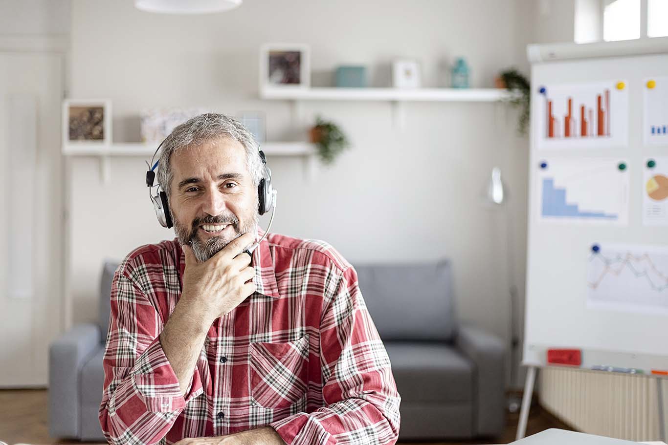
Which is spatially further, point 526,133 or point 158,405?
point 526,133

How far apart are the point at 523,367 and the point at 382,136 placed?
5.43ft

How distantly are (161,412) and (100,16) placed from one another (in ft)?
10.9

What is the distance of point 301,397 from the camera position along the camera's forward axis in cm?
141

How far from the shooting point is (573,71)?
263 centimetres

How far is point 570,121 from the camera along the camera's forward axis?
2621 millimetres

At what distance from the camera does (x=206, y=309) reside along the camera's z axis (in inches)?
49.6

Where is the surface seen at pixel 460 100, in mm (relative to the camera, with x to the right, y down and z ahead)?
(761, -736, 3973)

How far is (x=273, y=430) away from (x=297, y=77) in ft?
9.20

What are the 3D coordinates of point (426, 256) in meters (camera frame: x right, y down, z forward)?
(0.57, 0.21, 4.07)

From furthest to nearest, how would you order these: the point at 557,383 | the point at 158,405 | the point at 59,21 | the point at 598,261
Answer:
the point at 59,21 → the point at 557,383 → the point at 598,261 → the point at 158,405

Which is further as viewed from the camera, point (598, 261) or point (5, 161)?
point (5, 161)

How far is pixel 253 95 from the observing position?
398 cm

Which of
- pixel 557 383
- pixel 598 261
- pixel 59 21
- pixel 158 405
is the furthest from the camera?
pixel 59 21

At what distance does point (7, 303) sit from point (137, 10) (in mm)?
2016

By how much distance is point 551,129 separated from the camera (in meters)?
2.67

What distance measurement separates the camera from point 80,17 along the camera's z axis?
3.94 meters

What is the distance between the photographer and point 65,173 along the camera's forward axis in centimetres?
421

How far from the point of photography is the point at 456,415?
3268 millimetres

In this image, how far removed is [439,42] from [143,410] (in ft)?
10.9

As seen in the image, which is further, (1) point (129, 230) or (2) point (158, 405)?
(1) point (129, 230)

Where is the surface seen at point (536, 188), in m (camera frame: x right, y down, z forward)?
(0.83, -0.14, 2.72)

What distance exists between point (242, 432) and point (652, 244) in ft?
5.90
